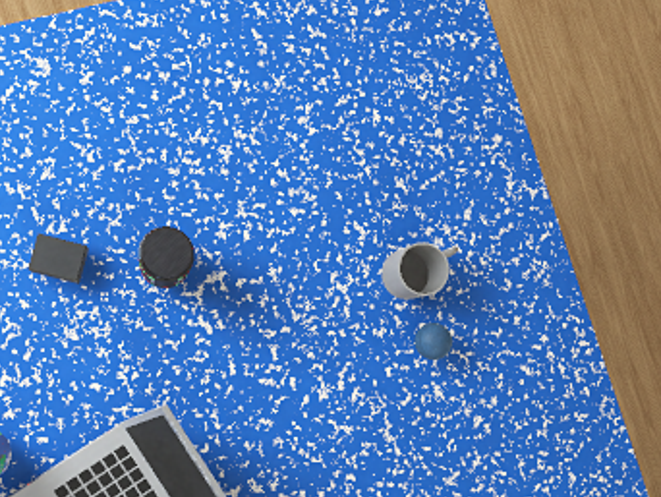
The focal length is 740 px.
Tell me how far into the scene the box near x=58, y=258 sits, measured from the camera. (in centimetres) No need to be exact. The estimated depth of the box near x=58, y=258 from the camera is 101 centimeters.
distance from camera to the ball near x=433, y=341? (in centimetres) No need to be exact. Seen from the camera, the ball near x=433, y=341 lies at a depth of 110 centimeters.
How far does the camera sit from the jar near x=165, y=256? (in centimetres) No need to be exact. Seen from the camera, the jar near x=165, y=256 lies at a depth of 95 centimeters.
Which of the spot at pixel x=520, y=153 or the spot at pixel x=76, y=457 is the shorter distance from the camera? Looking at the spot at pixel x=520, y=153 and the spot at pixel x=76, y=457, what sits nearer the lens is the spot at pixel x=76, y=457.
